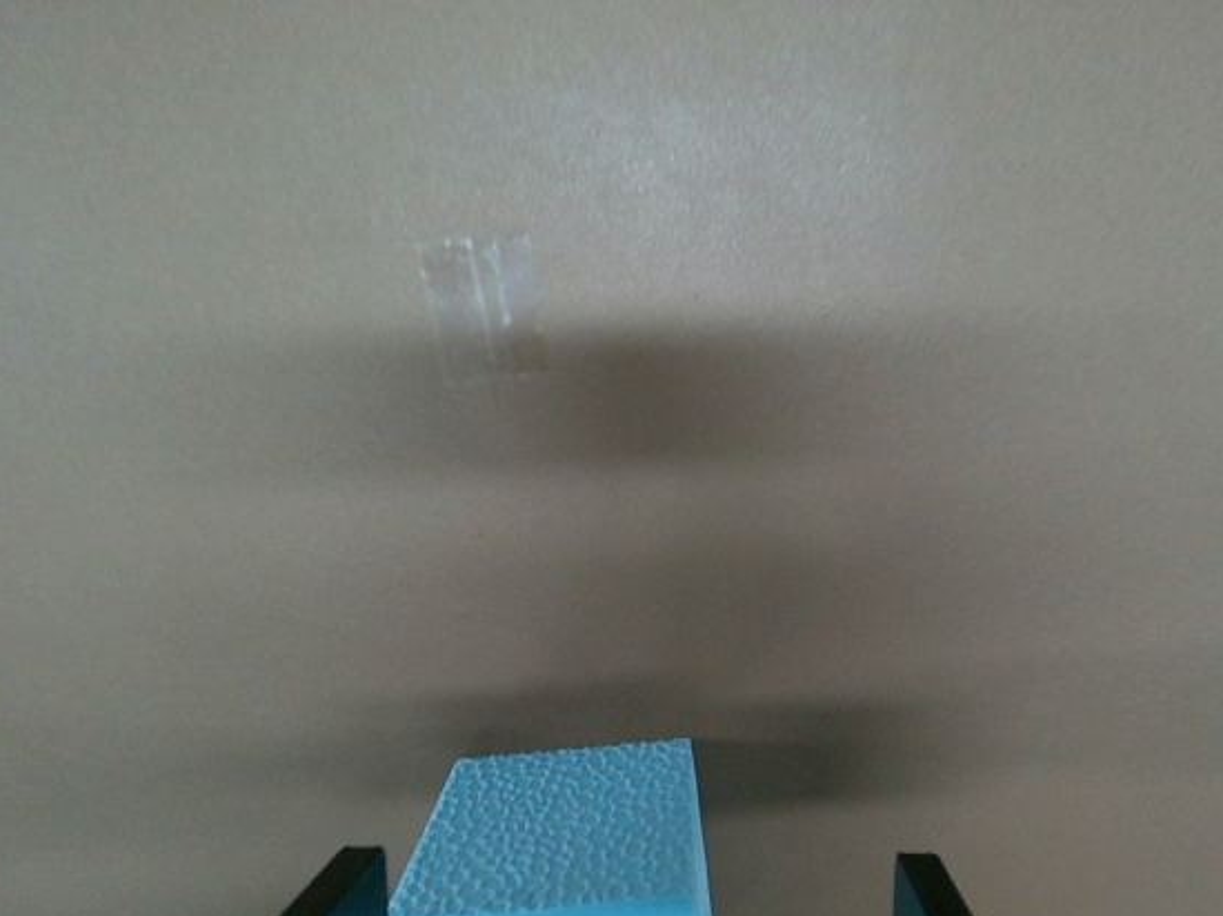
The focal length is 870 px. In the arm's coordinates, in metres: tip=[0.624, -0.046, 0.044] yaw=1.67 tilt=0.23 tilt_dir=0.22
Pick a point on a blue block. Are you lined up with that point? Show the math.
Blue block: at (550, 910)
Spot straight below the gripper: (644, 868)
Gap right in the image ~ -0.016 m
Gap up in the image ~ 0.003 m
Image right, in the arm's axes = (cos(yaw), sin(yaw)) = (cos(1.67), sin(1.67)) = (-0.099, 0.995)
Image up, in the arm's axes = (-sin(yaw), cos(yaw)) = (-0.995, -0.099)
Move = gap right * image right + gap up * image up = -0.016 * (-0.099, 0.995) + 0.003 * (-0.995, -0.099) = (-0.001, -0.016) m
Goal = tip + move = (0.624, -0.046) + (-0.001, -0.016) = (0.623, -0.062) m
Distance to move = sqrt((-0.001)**2 + (-0.016)**2) = 0.016 m
Lined up (within 0.02 m)? 0.016 < 0.02, so yes
